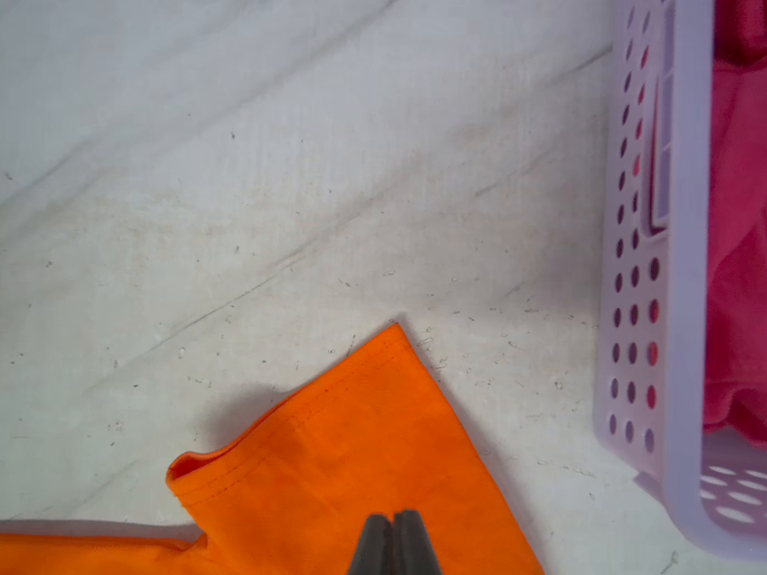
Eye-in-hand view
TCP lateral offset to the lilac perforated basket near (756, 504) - Right 12 centimetres
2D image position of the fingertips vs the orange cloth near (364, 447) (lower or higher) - Lower
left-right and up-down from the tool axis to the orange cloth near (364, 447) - Left 1 centimetre, then down 5 centimetres
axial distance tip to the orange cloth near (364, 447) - 9 centimetres
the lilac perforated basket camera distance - 12 centimetres
